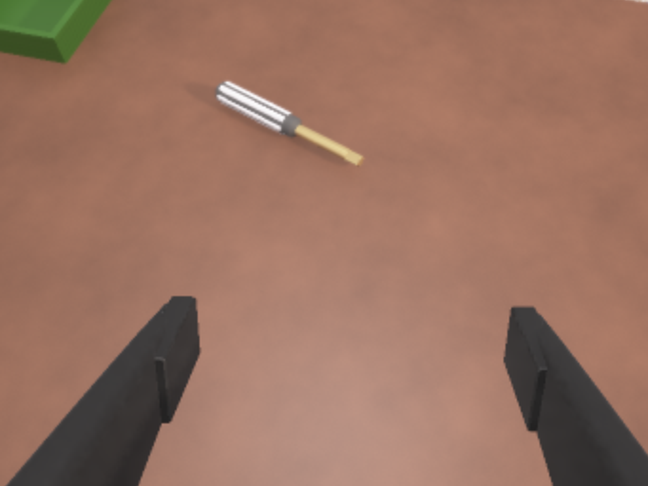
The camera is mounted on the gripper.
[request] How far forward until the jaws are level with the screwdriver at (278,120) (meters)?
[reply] 0.292 m
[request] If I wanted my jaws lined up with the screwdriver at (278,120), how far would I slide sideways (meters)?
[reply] left by 0.056 m
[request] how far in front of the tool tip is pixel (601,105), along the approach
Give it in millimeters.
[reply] 323 mm
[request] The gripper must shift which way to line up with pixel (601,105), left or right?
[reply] right
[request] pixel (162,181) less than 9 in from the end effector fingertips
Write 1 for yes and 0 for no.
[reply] 0
